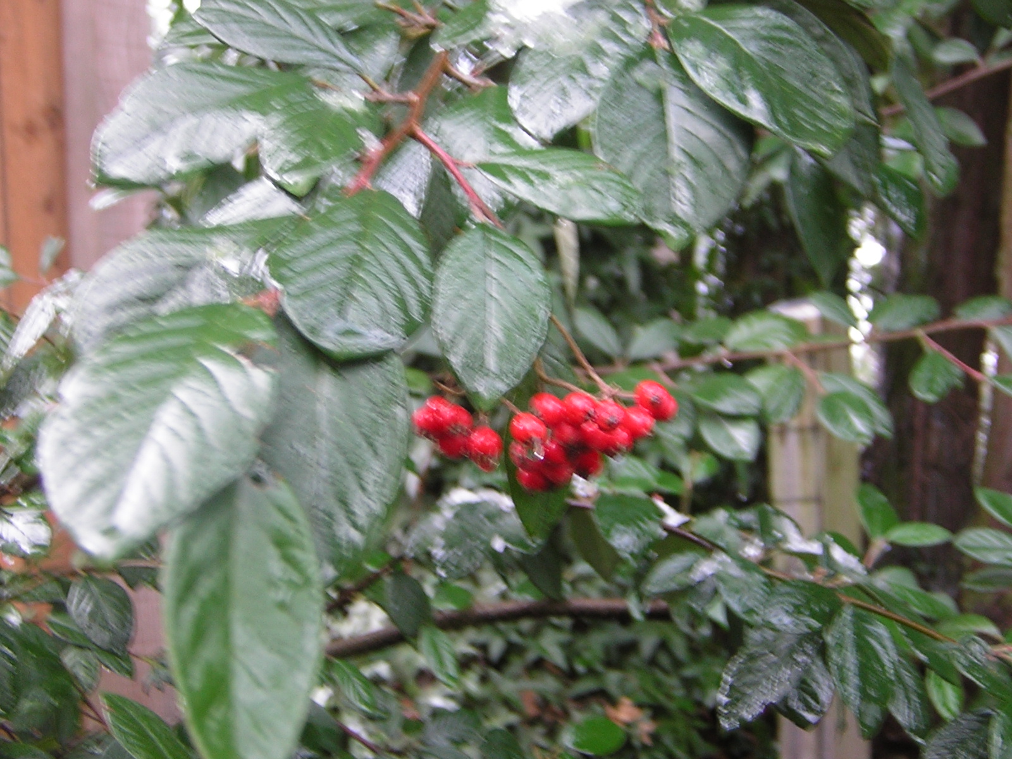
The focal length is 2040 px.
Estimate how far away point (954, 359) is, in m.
0.798
